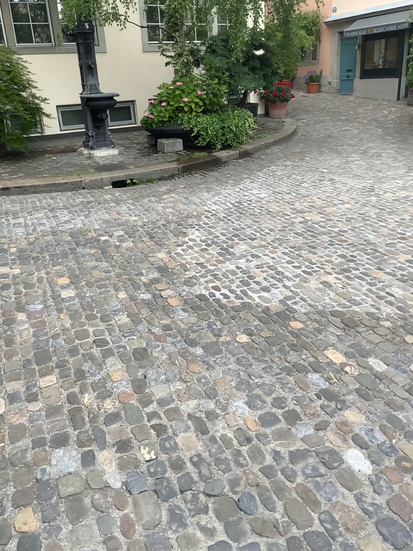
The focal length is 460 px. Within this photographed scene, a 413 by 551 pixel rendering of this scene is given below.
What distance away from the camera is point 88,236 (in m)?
4.57

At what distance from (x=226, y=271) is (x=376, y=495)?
2.18m

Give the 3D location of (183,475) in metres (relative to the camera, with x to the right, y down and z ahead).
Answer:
(-0.09, 0.84, 1.86)

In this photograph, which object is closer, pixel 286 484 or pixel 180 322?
pixel 286 484

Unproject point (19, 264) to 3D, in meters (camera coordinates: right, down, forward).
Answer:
(-1.60, -0.04, 3.94)

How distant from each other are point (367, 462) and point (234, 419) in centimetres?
60

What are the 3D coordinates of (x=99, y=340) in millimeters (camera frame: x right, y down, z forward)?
(-653, 432, 2805)

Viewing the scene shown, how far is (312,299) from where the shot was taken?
324 cm

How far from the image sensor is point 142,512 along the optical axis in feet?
5.59

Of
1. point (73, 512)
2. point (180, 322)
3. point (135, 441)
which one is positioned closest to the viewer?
point (73, 512)

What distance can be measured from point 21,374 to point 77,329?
0.51m

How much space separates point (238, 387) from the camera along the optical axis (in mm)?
2367

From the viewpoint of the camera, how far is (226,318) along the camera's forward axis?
3.02 meters

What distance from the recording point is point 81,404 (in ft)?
7.41

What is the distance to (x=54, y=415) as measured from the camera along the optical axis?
218 centimetres

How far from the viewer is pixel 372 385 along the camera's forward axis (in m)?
2.36

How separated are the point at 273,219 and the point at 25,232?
2602mm

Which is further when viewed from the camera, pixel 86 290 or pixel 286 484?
pixel 86 290

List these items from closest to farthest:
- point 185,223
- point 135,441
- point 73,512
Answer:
point 73,512, point 135,441, point 185,223

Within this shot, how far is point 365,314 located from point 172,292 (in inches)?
53.5

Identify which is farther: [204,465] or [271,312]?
[271,312]

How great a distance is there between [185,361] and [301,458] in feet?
2.90

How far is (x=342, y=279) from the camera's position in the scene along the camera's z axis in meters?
3.51
